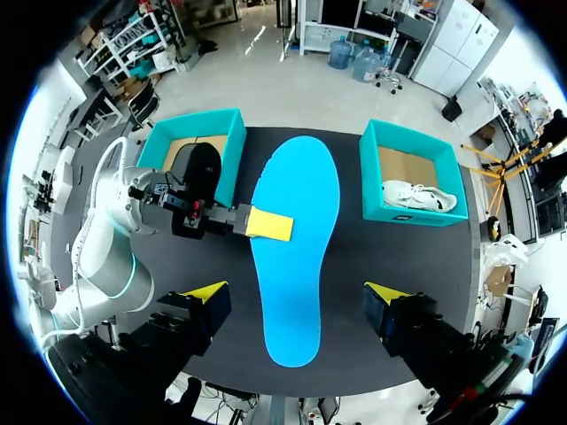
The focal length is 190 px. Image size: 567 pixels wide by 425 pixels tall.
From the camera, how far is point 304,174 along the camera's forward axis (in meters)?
0.188

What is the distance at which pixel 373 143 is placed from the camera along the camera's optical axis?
19.15 inches

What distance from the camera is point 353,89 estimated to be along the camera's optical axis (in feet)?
5.667

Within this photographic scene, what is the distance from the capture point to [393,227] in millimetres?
563

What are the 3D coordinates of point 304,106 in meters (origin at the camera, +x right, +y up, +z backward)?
(0.066, 1.121, -1.640)

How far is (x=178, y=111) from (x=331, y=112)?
1813 mm

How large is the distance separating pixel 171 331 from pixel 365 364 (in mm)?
671

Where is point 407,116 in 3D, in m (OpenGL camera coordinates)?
(1.297, 1.195, -1.673)

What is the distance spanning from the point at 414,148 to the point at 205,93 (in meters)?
2.318

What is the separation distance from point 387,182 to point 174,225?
571 millimetres

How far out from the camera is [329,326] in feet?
1.614

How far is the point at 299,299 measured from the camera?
165mm

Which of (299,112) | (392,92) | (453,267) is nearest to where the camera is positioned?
(453,267)

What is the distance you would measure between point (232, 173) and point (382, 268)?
557mm

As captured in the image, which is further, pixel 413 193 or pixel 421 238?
pixel 421 238

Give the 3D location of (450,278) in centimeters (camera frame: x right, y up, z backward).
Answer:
(60.3, -24.0, -52.2)

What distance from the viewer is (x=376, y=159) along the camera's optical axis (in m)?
0.465

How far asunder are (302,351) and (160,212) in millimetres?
205

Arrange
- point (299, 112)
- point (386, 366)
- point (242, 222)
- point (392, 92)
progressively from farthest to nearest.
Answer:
point (392, 92) > point (299, 112) > point (386, 366) > point (242, 222)

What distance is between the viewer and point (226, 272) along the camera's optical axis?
524 millimetres

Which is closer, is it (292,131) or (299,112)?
(292,131)

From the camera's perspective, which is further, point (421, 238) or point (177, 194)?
point (421, 238)

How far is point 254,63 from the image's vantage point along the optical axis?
72.32 inches
